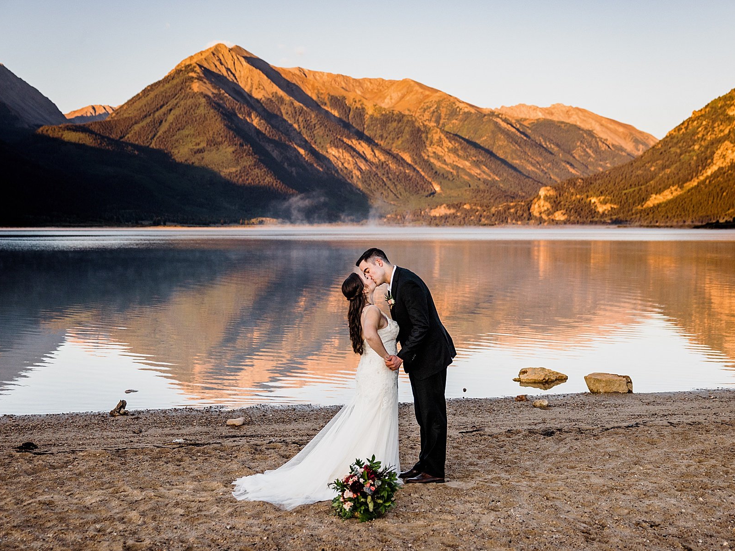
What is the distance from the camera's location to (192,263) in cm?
6930

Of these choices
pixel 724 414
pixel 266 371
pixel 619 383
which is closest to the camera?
pixel 724 414

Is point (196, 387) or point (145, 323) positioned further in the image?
point (145, 323)

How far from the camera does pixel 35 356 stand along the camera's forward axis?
67.8ft

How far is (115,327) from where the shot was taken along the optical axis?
89.7 feet

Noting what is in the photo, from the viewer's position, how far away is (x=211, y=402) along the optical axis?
48.8ft

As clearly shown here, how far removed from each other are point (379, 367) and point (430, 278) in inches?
1737

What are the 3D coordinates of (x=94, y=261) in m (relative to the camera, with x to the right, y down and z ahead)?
(-26.84, -1.35, 70.75)

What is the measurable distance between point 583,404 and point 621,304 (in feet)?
76.5

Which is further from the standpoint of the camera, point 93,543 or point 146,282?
point 146,282

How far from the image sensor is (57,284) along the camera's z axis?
46.1m

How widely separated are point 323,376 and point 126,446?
814 centimetres

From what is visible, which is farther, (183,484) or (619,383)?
(619,383)

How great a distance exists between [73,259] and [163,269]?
20127 mm

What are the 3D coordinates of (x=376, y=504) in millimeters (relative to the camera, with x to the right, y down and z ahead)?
(87, 2290, 7196)

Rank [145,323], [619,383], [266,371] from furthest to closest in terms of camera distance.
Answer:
[145,323], [266,371], [619,383]

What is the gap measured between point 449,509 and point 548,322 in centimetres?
2282

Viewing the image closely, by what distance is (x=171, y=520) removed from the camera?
7034 millimetres

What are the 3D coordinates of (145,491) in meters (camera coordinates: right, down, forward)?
(-2.45, 2.38, 7.93)

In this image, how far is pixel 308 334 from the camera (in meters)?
25.5

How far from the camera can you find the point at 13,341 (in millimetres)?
23866

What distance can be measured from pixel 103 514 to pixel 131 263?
63742 millimetres

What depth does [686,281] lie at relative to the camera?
47.8m
